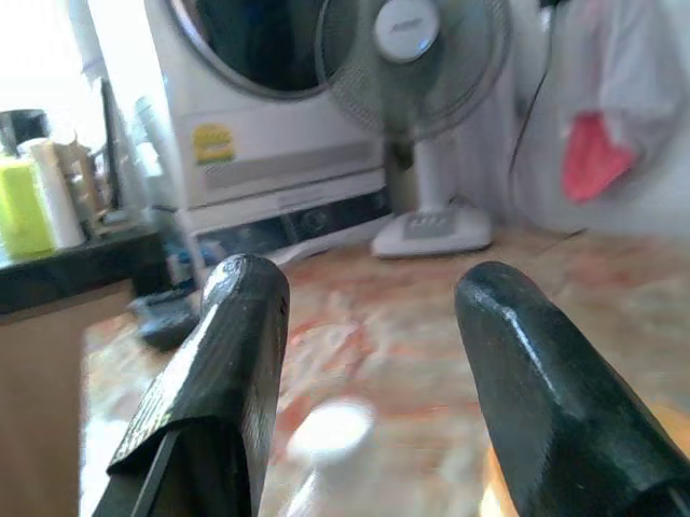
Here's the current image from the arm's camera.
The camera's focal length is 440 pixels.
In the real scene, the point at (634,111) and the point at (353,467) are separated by 723 mm, point to point.
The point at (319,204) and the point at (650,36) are 709 mm apart.
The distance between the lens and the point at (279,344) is 92 mm.
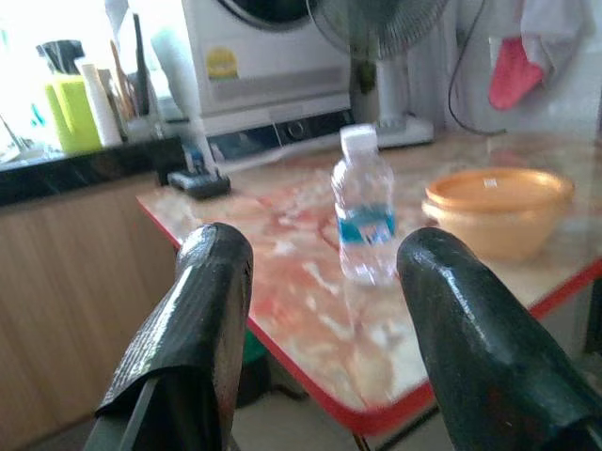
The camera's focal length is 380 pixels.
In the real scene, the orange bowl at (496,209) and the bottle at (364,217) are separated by 104 mm, point to point.
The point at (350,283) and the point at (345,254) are 29 mm apart.
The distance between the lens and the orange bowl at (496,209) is 302 mm.
